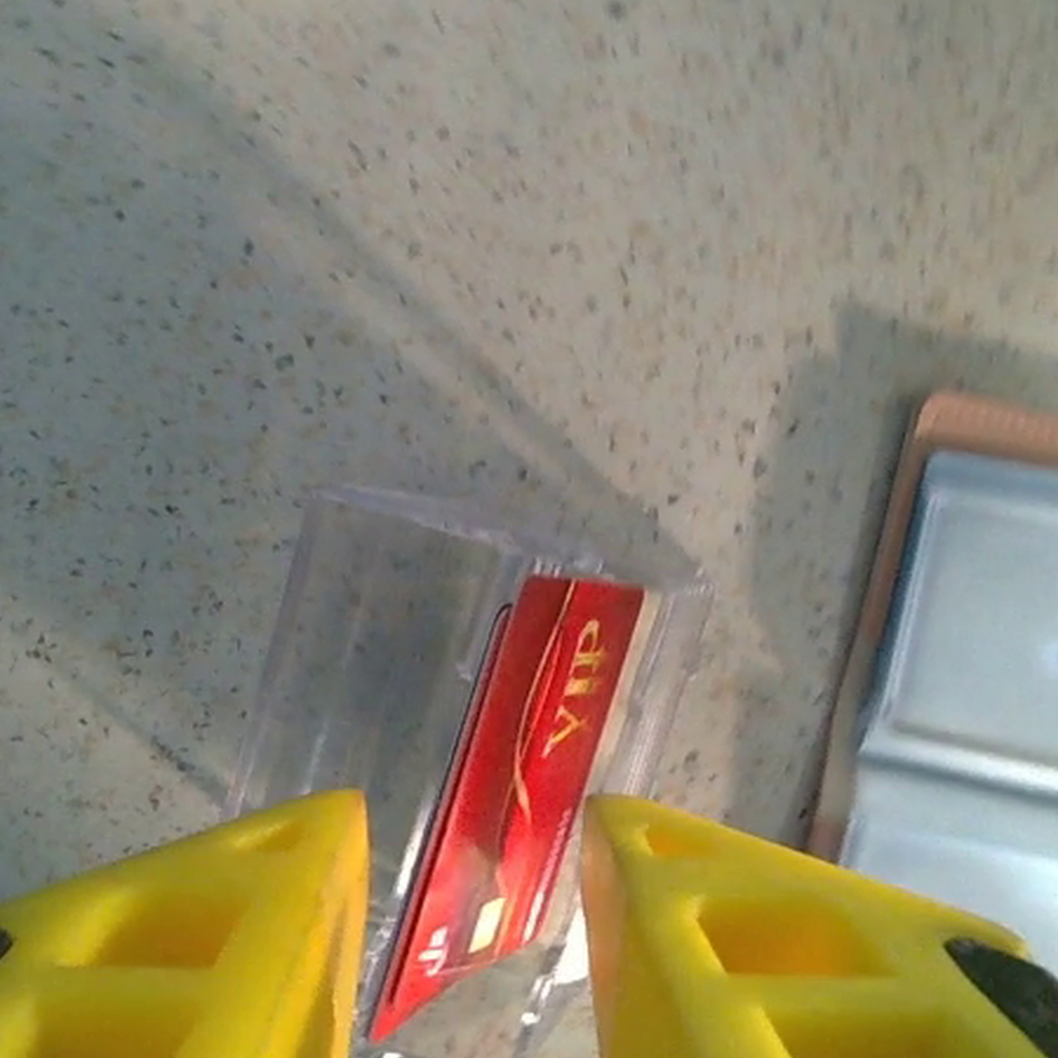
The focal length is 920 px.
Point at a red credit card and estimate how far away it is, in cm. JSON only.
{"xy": [516, 784], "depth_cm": 17.9}
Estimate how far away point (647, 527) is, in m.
0.214
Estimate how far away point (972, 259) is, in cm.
20.7
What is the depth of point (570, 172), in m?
0.211
